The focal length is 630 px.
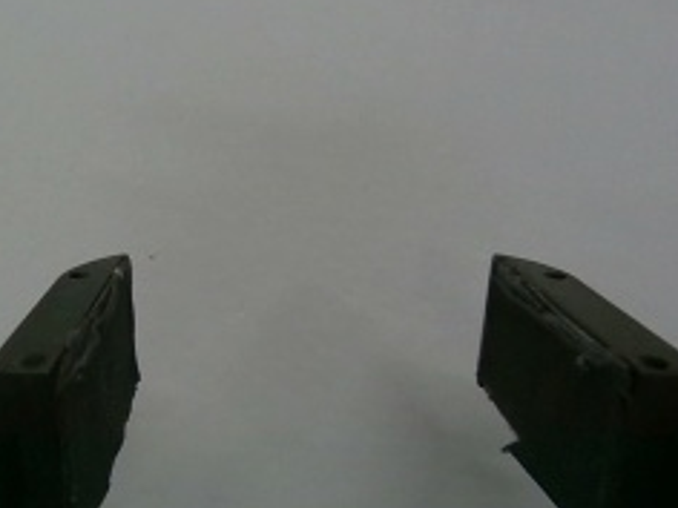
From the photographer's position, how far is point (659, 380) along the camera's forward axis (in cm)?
7.1

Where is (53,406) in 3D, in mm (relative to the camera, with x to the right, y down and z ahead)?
(-31, 17, 64)

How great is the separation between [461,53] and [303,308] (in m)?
0.087

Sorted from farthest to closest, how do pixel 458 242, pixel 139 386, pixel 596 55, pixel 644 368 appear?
1. pixel 596 55
2. pixel 458 242
3. pixel 139 386
4. pixel 644 368

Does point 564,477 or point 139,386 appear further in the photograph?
point 139,386

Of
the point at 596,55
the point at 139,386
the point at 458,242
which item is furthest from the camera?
the point at 596,55

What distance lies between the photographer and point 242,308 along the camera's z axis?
13.6cm

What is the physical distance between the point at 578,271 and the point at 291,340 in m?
0.064

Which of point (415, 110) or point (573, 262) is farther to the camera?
point (415, 110)

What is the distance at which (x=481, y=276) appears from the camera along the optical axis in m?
0.142

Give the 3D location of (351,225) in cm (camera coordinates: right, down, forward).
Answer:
(0.2, -0.7, 14.7)

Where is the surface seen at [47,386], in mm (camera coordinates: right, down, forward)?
(-31, 14, 63)

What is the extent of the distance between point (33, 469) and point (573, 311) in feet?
0.223

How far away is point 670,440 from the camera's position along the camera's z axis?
7.2 centimetres

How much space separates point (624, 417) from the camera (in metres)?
0.072

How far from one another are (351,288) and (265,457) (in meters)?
0.041

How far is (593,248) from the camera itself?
0.146m

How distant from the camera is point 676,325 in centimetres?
13.8

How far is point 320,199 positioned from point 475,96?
51 millimetres

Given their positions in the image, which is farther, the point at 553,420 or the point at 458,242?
the point at 458,242

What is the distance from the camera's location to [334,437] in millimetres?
123

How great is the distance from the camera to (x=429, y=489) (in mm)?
119

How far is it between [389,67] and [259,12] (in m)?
0.043
